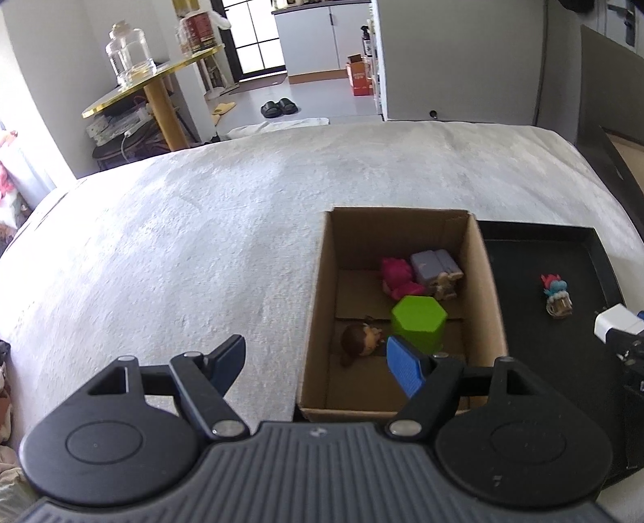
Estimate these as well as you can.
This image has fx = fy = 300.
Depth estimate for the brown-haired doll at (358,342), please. 26.7cm
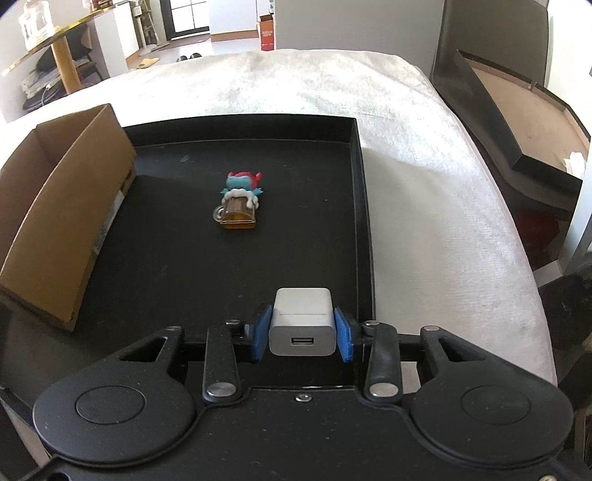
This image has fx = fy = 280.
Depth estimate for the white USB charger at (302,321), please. 12.3cm
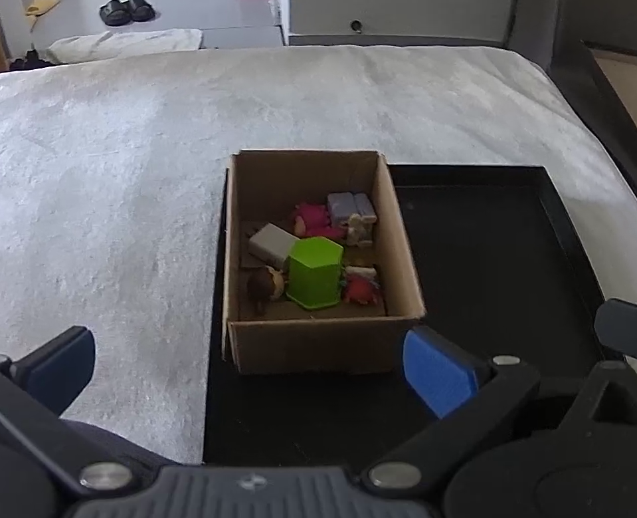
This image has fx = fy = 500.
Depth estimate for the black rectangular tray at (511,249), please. 53.6cm
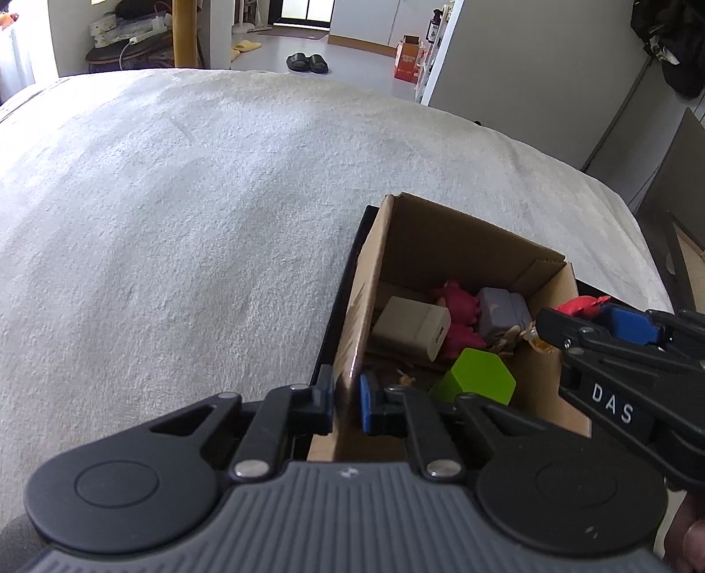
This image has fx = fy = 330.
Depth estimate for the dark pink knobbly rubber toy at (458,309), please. 23.0cm
